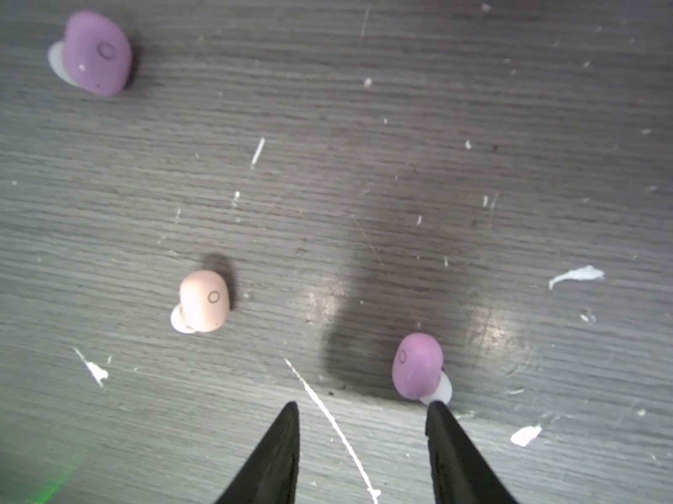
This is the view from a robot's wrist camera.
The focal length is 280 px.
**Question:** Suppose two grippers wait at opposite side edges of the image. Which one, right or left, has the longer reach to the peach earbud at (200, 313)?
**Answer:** right

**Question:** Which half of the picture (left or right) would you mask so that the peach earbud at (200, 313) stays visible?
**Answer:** right

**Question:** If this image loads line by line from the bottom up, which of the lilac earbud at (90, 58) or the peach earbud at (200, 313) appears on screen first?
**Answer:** the peach earbud

